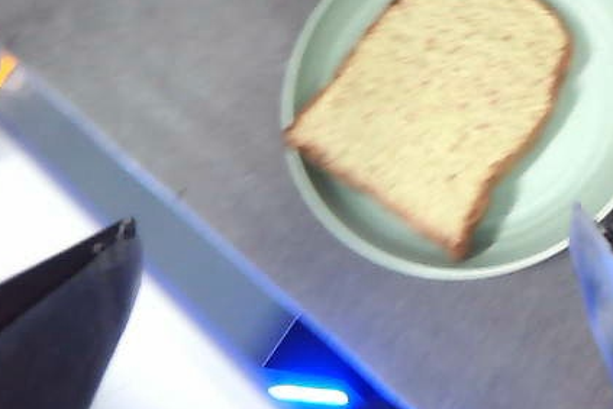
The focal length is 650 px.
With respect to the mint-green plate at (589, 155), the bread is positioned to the left in the frame.
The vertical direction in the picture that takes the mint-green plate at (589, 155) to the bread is up.
